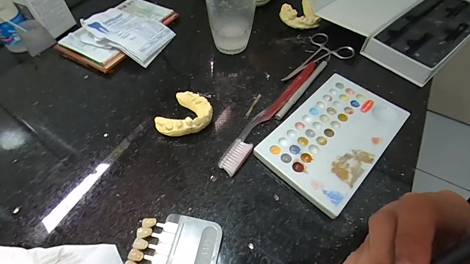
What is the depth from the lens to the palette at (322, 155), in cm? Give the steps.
Edge pixels: (367, 90), (293, 188)
Real span parallel to the image plane ≈ 12.9 cm
Span in pixels = √((367 − 293)² + (188 − 90)²) = 123 px
Focal length ≈ 250 px
Depth = focal length × real span / span in pixels = 250 × 12.9 / 123 = 26.2 cm
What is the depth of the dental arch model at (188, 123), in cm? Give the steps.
Edge pixels: (154, 118), (212, 118)
Real span parallel to the image plane ≈ 6.2 cm
Span in pixels = 212 − 154 = 58 px
Depth = focal length × real span / span in pixels = 250 × 6.2 / 58 = 26.7 cm
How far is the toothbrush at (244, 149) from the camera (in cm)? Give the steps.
Edge pixels: (311, 62), (226, 173)
Real span parallel to the image plane ≈ 15.7 cm
Span in pixels = √((311 − 226)² + (173 − 62)²) = 140 px
Depth = focal length × real span / span in pixels = 250 × 15.7 / 140 = 28.0 cm
